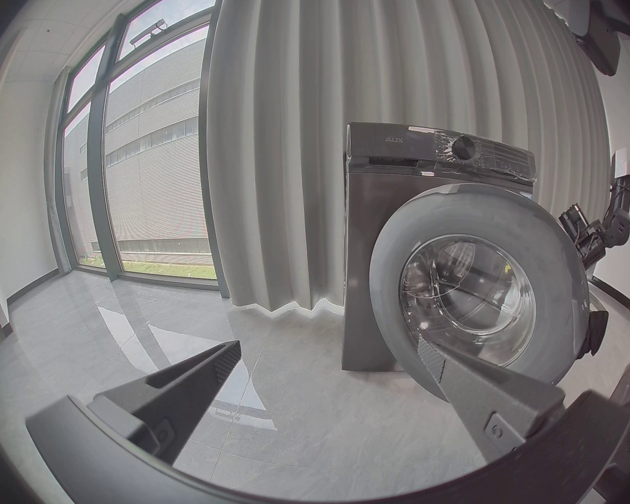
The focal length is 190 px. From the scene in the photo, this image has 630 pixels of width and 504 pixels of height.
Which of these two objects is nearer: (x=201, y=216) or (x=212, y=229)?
(x=212, y=229)

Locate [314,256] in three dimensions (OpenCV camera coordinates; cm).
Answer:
(-0.3, 2.5, 96.1)

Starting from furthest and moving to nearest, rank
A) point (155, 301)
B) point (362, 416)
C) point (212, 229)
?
point (155, 301) > point (212, 229) > point (362, 416)

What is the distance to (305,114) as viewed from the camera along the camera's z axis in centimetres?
71.6

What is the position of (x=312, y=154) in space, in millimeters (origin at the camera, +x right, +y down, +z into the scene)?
(-14, -439, 798)

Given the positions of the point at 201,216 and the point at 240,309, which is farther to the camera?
the point at 201,216

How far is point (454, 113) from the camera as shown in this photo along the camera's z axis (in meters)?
0.651

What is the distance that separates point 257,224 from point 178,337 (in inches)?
29.21

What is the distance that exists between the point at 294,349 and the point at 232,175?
88.3 cm

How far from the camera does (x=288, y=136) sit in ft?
2.562

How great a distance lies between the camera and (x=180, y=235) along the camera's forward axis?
1.343 metres

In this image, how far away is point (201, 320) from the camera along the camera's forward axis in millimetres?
988

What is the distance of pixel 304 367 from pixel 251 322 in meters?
0.415

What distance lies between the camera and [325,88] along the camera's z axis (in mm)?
682

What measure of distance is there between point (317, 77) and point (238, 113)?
0.416 meters

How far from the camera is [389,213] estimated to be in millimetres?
447

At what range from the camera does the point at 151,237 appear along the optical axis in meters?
1.408

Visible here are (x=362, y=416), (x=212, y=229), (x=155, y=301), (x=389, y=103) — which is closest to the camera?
(x=362, y=416)

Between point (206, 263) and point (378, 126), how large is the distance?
1.516 meters

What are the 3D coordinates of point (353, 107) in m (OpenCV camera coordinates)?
(0.163, -0.647, 0.703)

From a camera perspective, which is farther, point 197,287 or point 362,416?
point 197,287

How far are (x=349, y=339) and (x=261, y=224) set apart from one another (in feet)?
2.071

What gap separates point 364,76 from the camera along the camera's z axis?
653mm
